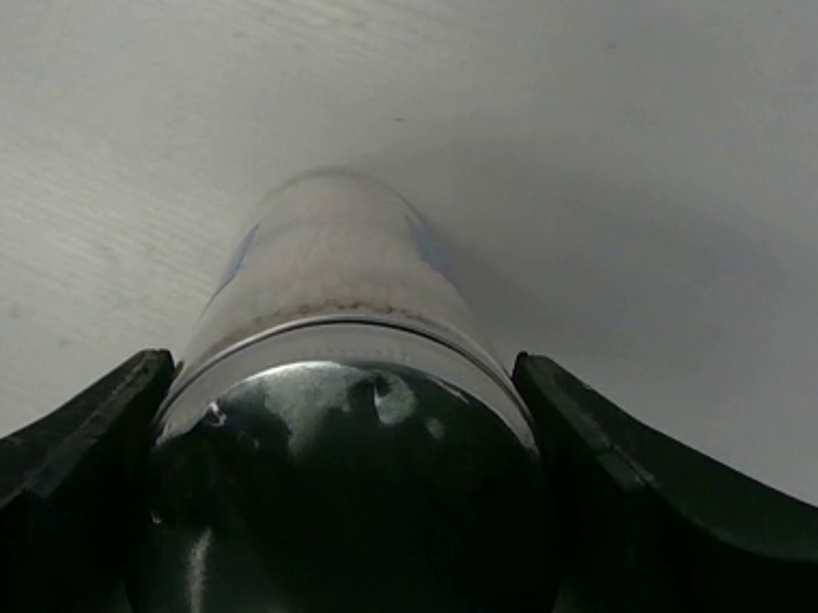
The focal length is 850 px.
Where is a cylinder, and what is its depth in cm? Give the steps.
Location: (341, 515)
Edges: (170, 393), (554, 557)
Size in pixels = sqrt((554 - 170)**2 + (557 - 393)**2) = 418 px
Physical size ~ 5.0 cm
Distance from the camera = focal length * physical size / size in pixels = 850 * 5.0 / 418 = 10.2 cm
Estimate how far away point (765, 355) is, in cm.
25.8
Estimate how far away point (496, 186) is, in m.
0.25
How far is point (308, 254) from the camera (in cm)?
14.7
